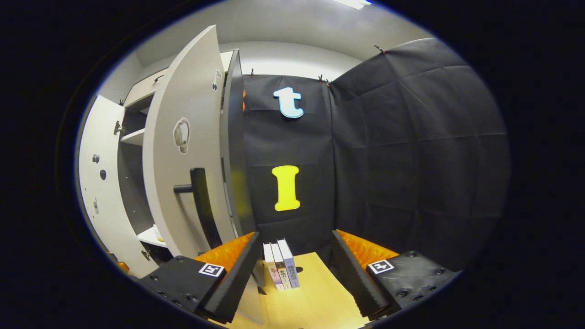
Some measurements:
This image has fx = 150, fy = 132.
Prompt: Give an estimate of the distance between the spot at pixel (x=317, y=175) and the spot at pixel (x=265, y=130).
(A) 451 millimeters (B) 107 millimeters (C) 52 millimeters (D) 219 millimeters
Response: A

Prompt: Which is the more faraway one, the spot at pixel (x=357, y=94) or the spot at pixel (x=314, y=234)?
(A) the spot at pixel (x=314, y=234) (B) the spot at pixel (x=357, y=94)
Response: A

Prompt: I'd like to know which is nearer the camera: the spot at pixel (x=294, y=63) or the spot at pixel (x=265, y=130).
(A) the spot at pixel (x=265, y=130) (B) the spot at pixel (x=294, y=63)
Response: A

